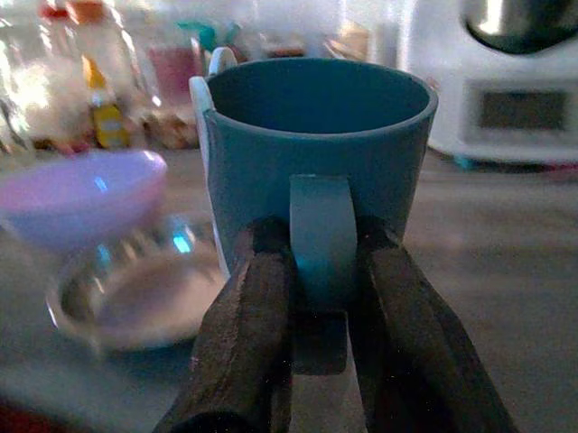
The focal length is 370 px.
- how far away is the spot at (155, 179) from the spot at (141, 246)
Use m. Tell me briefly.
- I'd say 0.069 m.
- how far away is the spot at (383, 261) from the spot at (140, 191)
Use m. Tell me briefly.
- I'd say 0.286 m.
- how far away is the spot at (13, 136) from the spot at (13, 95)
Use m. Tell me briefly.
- I'd say 0.074 m.
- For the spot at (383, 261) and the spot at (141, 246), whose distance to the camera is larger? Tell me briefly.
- The spot at (141, 246) sits farther back.
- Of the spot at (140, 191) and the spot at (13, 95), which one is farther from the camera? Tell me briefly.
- The spot at (13, 95), by depth.
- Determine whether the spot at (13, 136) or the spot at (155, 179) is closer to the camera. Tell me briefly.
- The spot at (155, 179) is in front.
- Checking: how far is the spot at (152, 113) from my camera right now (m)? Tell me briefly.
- About 0.577 m from the camera.
